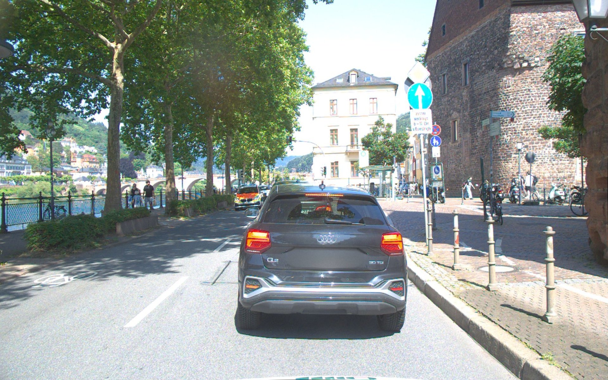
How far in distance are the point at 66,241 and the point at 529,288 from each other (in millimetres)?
10678

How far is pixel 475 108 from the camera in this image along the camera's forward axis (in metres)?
44.5

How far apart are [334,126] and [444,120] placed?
20.5 m

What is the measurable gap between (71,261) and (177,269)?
3.54 meters

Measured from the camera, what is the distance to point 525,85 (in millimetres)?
38994

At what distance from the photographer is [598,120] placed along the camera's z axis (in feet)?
25.3

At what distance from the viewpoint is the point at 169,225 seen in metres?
21.2

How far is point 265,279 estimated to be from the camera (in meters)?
4.89

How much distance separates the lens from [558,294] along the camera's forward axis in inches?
239

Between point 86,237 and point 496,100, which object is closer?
point 86,237

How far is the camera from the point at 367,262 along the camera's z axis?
4.99 metres

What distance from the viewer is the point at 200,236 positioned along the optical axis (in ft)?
51.6

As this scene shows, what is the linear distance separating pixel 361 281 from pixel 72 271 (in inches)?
285

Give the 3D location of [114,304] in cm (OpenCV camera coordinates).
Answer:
(-258, 149, 679)

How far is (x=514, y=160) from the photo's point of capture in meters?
39.5

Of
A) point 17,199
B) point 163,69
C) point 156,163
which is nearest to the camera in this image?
point 17,199

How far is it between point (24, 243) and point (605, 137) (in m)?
14.5

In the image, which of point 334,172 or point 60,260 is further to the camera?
point 334,172

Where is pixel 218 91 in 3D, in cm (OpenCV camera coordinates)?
(-661, -670, 3755)

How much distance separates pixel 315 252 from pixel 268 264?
1.52 ft

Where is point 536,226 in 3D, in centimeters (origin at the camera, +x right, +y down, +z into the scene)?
(656, 109, 1475)

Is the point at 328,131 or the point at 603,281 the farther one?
the point at 328,131

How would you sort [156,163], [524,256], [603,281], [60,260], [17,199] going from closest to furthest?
[603,281] → [524,256] → [60,260] → [17,199] → [156,163]
